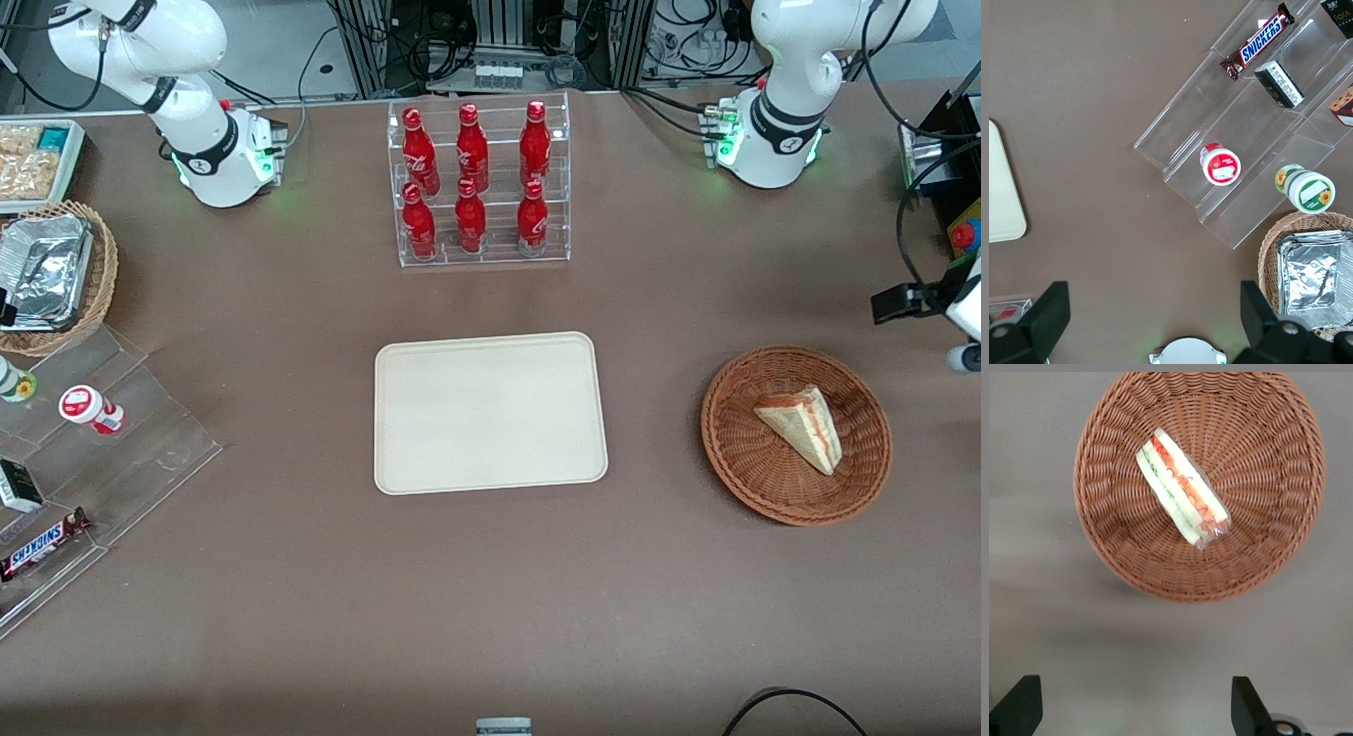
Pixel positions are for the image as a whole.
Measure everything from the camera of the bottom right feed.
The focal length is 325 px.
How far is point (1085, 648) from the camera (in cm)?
53.1
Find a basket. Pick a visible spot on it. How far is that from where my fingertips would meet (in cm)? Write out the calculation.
Where the fingertips would meet: at (1139, 680), depth ≈ 16.3 cm
Basket: at (1270, 539), depth ≈ 42.7 cm
Ahead = object depth - fingertip depth = 42.7 - 16.3 = 26.4 cm
Right of the fingertips ≈ 15.3 cm
Down from the fingertips ≈ -10.2 cm
Total distance = √(ahead² + right² + down²) = √(26.4² + 15.3² + (-10.2)²) = 32.2 cm
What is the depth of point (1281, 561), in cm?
40.9
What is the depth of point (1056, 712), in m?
0.583
